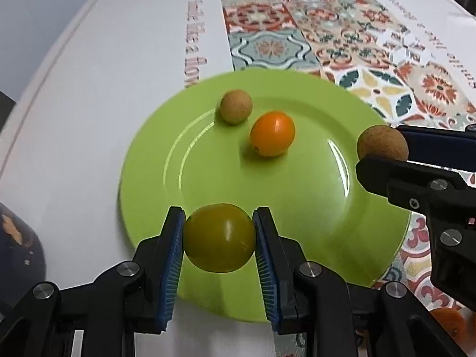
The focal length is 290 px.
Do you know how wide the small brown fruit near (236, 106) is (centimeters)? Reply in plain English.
The breadth of the small brown fruit near (236, 106) is about 2.7 cm.

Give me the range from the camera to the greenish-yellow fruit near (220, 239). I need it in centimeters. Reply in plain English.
Looking through the camera, the greenish-yellow fruit near (220, 239) is about 10.2 cm away.

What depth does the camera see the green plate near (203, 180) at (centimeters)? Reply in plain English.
The estimated depth of the green plate near (203, 180) from the camera is 21.8 cm.

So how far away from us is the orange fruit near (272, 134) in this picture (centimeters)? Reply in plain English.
The range from the camera to the orange fruit near (272, 134) is 20.8 cm.

